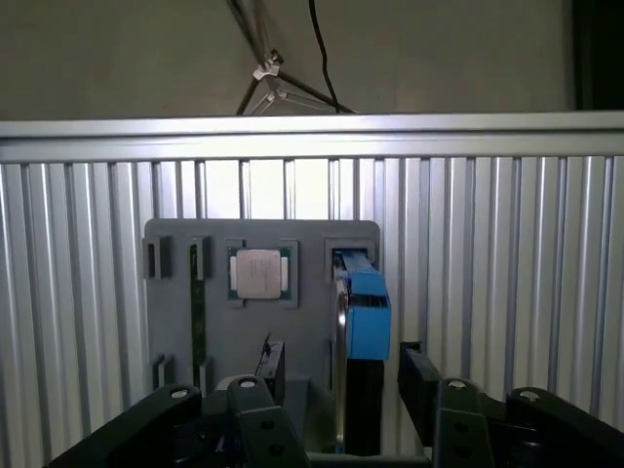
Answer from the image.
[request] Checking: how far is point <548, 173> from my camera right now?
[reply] about 13.2 inches
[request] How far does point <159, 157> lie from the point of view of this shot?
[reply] about 13.3 inches
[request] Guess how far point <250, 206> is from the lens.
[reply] about 13.4 inches
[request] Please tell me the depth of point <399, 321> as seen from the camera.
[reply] about 13.6 inches
